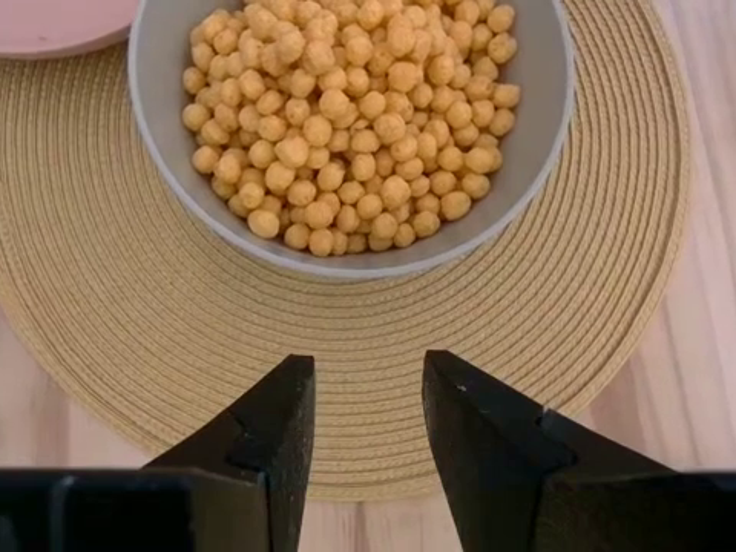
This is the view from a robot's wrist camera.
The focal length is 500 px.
1. Determine whether the surface at (598, 474) or the surface at (494, 31) is closer to the camera.
The surface at (598, 474).
2. Is it the surface at (400, 244) or the surface at (457, 272) that's closer to the camera?
The surface at (400, 244).
3. In three-dimensional space, how far apart are the surface at (457, 272) and the surface at (353, 155)?
3.2 in.
4. If you measured straight from the surface at (158, 315) to the surface at (598, 474) with a ruler, what would you get?
8.1 in.
5. please estimate depth for the surface at (353, 155)
7.9 in.
6. Could you estimate how far the surface at (103, 385) is from the camera?
8.5 in.
7. At what distance from the camera does the surface at (158, 315) appear?
8.8 in.
